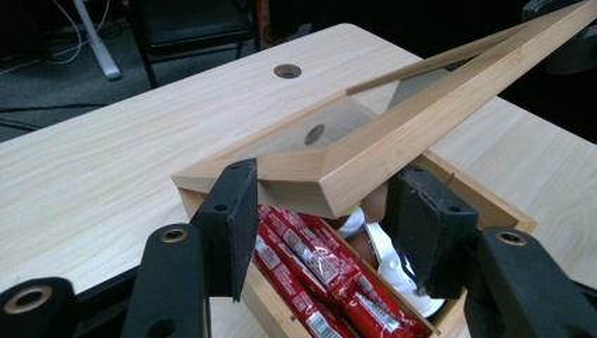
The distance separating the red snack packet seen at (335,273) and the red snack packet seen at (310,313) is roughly 32 mm.
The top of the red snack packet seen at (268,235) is 78 mm above the table.
